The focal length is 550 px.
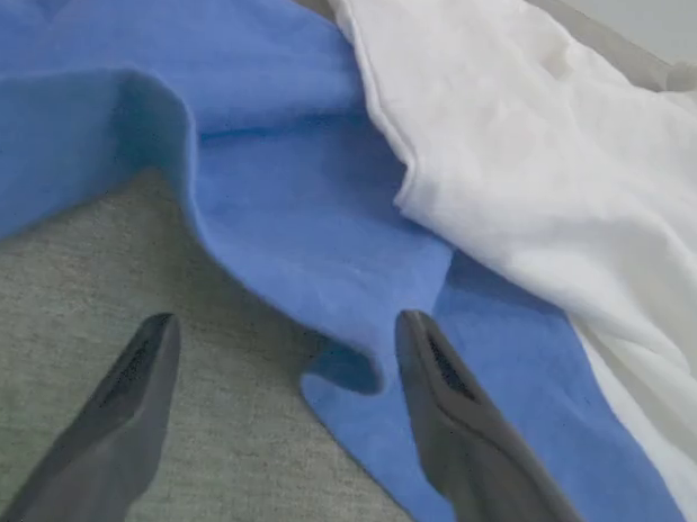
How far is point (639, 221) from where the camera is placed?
0.201 metres

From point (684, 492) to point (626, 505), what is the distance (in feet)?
0.092

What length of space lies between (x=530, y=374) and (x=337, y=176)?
3.38 inches

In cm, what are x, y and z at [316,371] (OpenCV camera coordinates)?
(-0.9, 2.9, 14.6)

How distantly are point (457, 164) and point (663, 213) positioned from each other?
12.7 cm

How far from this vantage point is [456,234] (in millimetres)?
163

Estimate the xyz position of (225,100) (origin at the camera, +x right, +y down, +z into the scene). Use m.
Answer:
(-0.032, -0.042, 0.142)

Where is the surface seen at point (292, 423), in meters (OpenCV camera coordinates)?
(-0.014, 0.041, 0.138)

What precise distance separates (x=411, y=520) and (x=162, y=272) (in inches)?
3.65

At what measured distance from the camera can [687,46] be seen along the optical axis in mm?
1242

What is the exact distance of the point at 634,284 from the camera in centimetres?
21.0

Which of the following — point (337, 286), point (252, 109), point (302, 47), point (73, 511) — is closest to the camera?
point (73, 511)

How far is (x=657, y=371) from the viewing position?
7.92 inches

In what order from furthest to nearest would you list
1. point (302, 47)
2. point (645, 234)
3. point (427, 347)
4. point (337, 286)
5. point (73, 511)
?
1. point (645, 234)
2. point (302, 47)
3. point (337, 286)
4. point (427, 347)
5. point (73, 511)

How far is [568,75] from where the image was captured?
270mm

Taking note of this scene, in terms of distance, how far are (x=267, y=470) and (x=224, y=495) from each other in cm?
1.2

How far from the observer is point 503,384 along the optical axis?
0.173 meters

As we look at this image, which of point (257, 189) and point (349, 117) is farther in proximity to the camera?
point (349, 117)

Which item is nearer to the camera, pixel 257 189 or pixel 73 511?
pixel 73 511

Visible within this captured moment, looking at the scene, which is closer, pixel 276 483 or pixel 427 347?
pixel 427 347

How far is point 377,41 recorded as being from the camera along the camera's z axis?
195mm

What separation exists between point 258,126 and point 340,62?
0.126 feet

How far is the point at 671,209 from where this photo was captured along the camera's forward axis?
0.253 m
